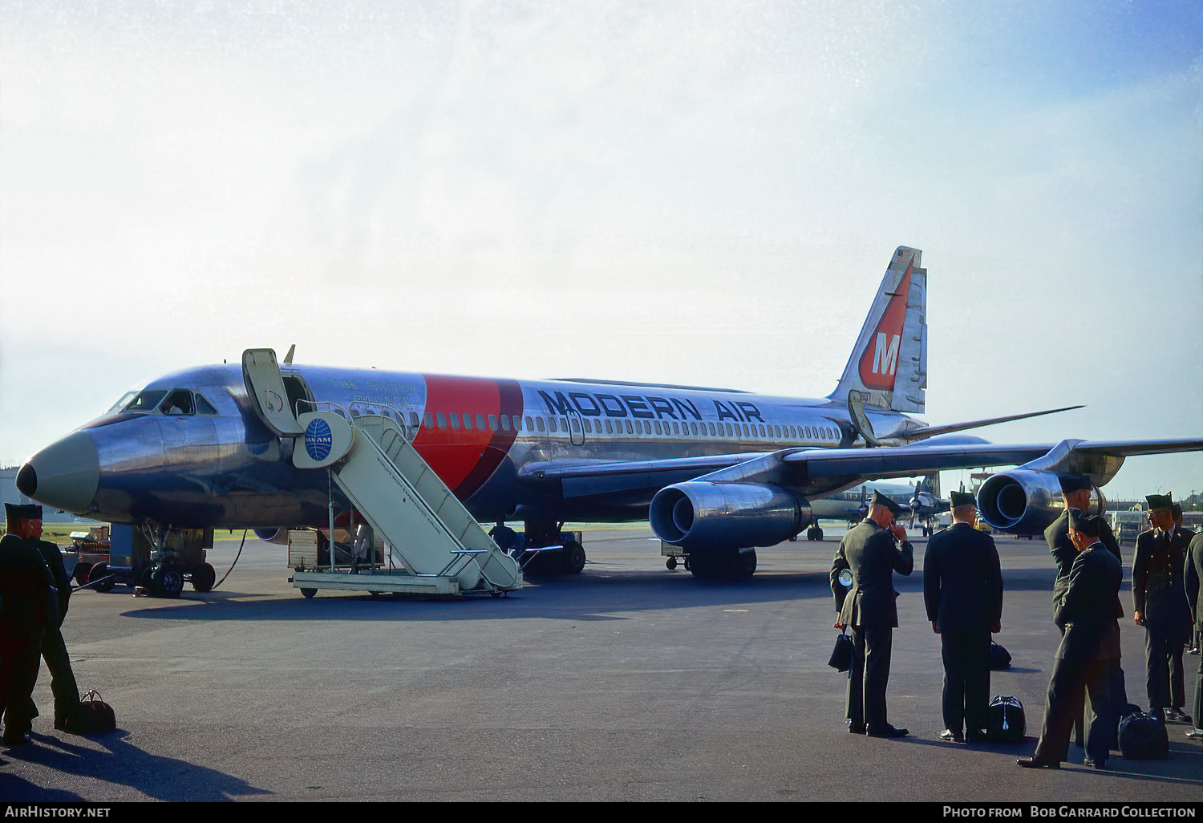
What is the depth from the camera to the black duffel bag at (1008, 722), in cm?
745.3
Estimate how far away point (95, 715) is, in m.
7.691
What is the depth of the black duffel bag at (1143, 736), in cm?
693.4
